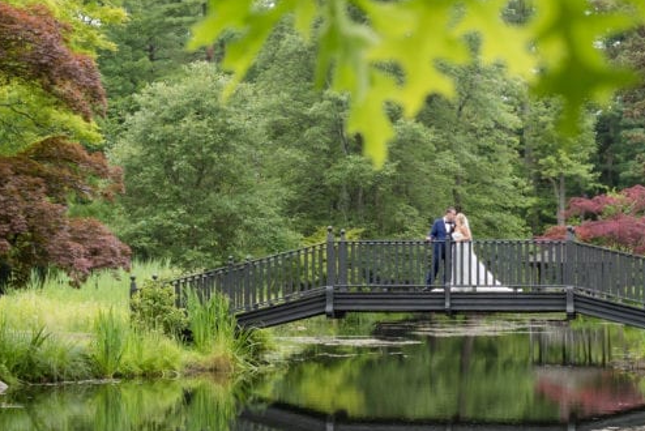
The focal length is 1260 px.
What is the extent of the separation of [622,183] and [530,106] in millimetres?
7623

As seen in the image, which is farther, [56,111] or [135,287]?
[135,287]

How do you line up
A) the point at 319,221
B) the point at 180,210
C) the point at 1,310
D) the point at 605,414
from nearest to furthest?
the point at 605,414
the point at 1,310
the point at 180,210
the point at 319,221

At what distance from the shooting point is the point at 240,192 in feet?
108

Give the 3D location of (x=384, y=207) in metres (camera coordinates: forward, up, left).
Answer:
(37.49, 0.25, -1.82)

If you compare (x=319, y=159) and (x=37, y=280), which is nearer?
(x=37, y=280)

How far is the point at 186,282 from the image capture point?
23.6m

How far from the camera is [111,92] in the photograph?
44.0 meters

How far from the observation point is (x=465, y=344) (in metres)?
31.4

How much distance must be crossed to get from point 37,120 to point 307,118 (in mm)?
18919

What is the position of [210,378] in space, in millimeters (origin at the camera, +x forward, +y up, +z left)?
(22206, -2878, 1976)

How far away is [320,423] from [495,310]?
675 cm

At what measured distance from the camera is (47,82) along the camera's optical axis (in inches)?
683

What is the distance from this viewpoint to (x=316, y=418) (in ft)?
59.6

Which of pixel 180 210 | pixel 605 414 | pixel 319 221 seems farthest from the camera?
pixel 319 221

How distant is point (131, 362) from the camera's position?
2148 cm

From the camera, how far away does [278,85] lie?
37.4m

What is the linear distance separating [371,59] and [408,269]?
21661 mm

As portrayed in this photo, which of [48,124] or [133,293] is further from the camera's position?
[133,293]

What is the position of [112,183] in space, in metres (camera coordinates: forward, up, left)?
(19.91, 0.51, 3.35)

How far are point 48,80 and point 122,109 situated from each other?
25869mm

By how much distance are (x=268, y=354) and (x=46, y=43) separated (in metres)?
10.1

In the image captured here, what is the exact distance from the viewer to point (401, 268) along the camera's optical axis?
2440 cm
